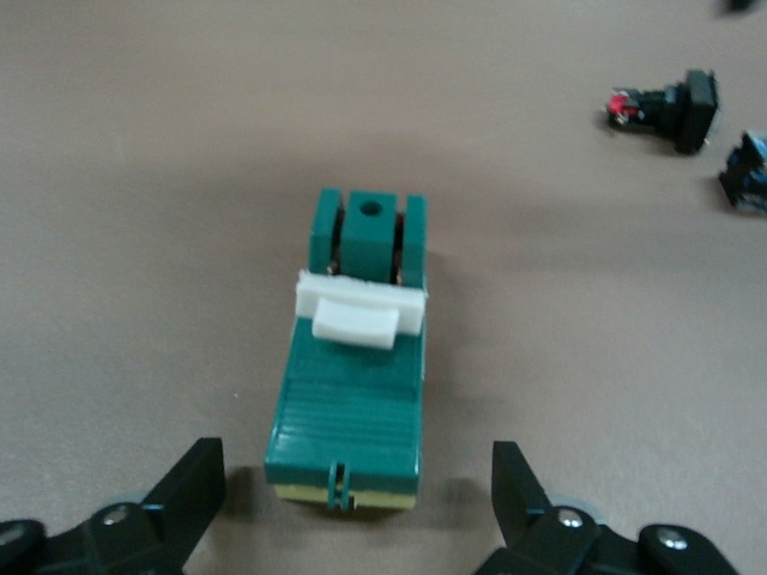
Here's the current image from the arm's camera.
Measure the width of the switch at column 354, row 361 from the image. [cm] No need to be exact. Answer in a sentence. Edge to edge, the switch at column 354, row 361 spans 4 cm.
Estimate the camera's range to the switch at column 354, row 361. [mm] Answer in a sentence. The distance between the lens and the switch at column 354, row 361 is 147 mm.
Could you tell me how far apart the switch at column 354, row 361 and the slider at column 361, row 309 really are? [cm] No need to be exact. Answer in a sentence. Taking depth into account, the switch at column 354, row 361 and the slider at column 361, row 309 are 2 cm apart.
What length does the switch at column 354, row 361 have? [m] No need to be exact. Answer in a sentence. The object referred to as the switch at column 354, row 361 is roughly 0.11 m long.
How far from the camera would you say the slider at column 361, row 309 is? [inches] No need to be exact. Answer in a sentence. In this image, the depth of the slider at column 361, row 309 is roughly 5 in.
